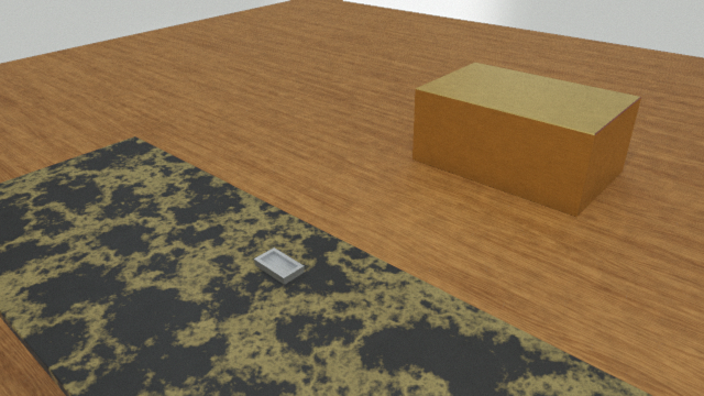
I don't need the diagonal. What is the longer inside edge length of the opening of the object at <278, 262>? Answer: Approximately 7.6 centimetres.
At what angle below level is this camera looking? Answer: Approximately 30 deg.
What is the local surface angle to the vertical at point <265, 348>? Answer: Approximately 90 deg.
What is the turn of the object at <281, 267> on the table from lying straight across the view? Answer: Approximately 44 deg.
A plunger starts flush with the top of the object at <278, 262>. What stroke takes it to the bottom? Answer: Approximately 0.8 centimetres.
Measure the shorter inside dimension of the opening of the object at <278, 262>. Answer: Approximately 3.6 centimetres.
